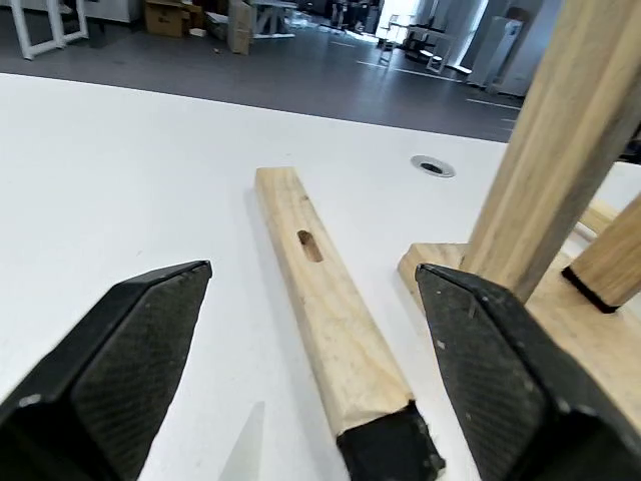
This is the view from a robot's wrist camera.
* **larger camera distance pixel (x=544, y=303) or the leg at (x=331, y=321):** pixel (x=544, y=303)
* **range to pixel (x=552, y=147):** 12.7 cm
* **deeper of pixel (x=255, y=369) and pixel (x=471, y=410):** pixel (x=255, y=369)
* **pixel (x=552, y=147) → the leg at (x=331, y=321) length:** 12.3 cm
* **est. distance pixel (x=544, y=303) to pixel (x=255, y=369):** 17.9 cm
* **3D dist pixel (x=471, y=410) to pixel (x=490, y=238):** 12.4 cm
* **farther from camera (pixel (x=490, y=238) vs pixel (x=569, y=284)):** pixel (x=569, y=284)
